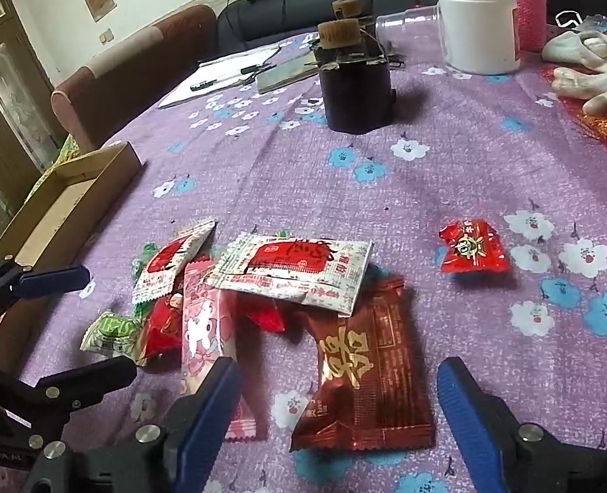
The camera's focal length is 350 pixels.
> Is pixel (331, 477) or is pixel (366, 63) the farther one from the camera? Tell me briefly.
I'd go with pixel (366, 63).
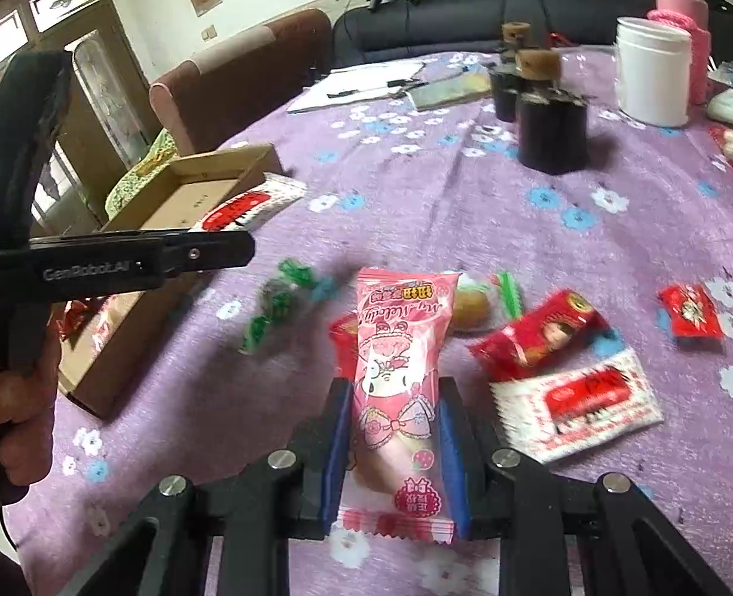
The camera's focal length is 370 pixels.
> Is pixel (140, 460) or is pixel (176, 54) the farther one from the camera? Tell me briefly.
I'd go with pixel (176, 54).
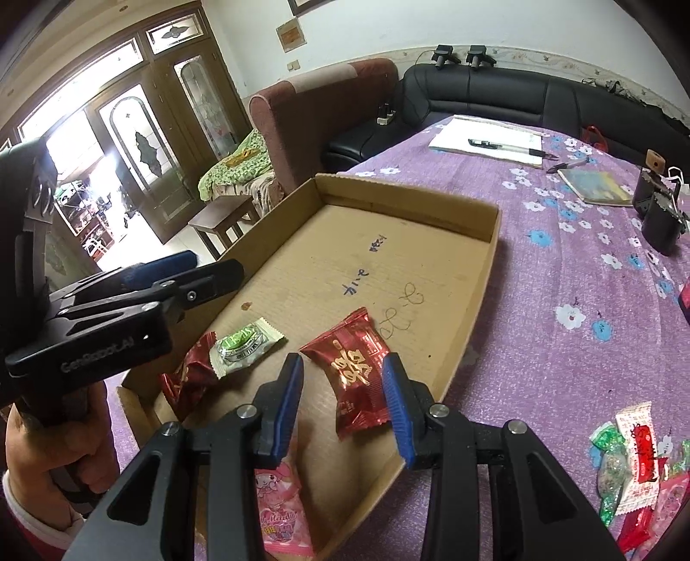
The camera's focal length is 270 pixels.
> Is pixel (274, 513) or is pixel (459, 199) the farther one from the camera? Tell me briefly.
I'd go with pixel (459, 199).
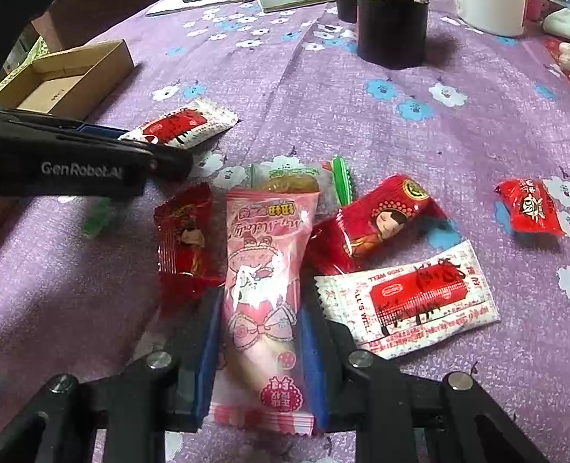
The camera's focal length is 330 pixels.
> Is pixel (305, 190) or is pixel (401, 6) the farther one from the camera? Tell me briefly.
I'd go with pixel (401, 6).
